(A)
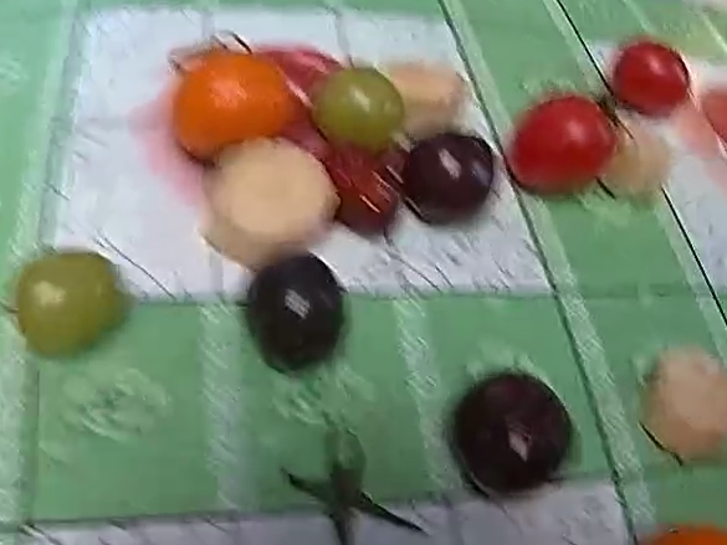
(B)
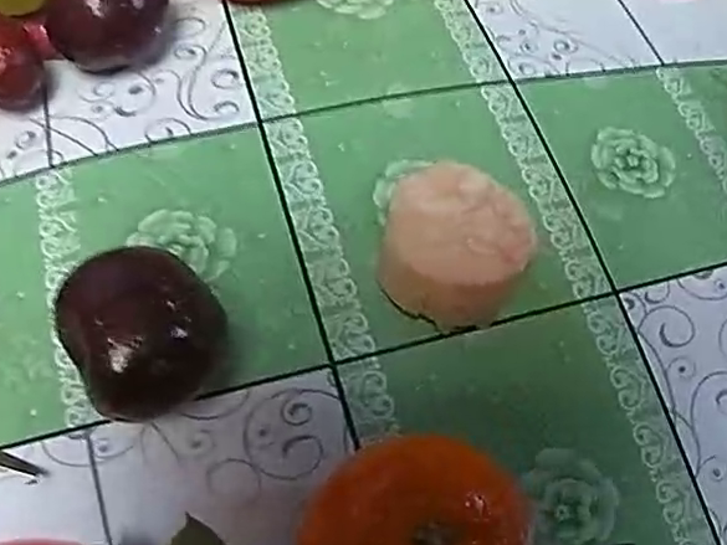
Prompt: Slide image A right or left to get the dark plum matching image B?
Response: left

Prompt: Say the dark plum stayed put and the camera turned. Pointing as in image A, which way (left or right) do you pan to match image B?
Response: right

